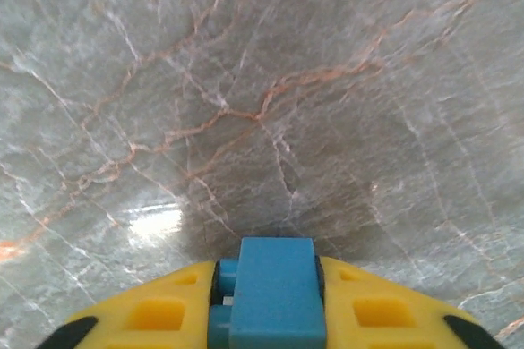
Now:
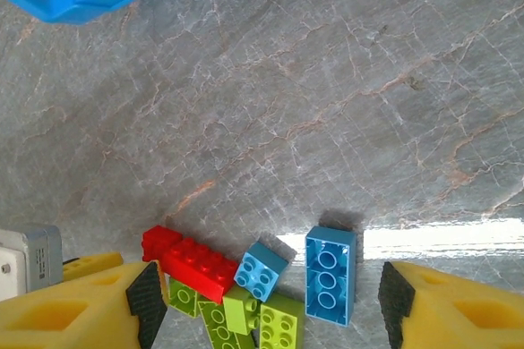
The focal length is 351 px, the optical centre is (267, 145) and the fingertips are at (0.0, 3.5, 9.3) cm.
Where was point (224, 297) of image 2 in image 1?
out of view
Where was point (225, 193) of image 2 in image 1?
[65, 271]
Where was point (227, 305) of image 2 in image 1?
out of view
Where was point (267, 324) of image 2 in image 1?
out of view
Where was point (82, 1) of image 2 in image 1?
out of view
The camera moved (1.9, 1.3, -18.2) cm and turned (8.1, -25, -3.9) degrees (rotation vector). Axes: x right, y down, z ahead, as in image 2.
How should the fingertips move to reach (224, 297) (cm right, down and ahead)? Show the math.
In image 1: out of view, so can't triangulate
Depth by eye ≈ 27.9 cm
Right of the camera = (x - centre x) × depth / focal length = (224 - 267) × 27.9 / 351 = -3.4 cm
Down from the camera = (y - centre y) × depth / focal length = (297 - 145) × 27.9 / 351 = 12.1 cm
Offset = (right, down, depth) - fingertips = (-3.4, 12.1, 27.9) - (0.0, 3.5, 9.3) = (-3.4, 8.6, 18.6) cm
Is that point where the fingertips would close? no
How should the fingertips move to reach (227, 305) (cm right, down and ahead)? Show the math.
In image 1: out of view, so can't triangulate
Depth by eye ≈ 28.0 cm
Right of the camera ≈ -3.3 cm
Down from the camera ≈ 12.9 cm
Offset = (right, down, depth) - fingertips = (-3.3, 12.9, 28.0) - (0.0, 3.5, 9.3) = (-3.3, 9.4, 18.7) cm
Is that point where the fingertips would close? no
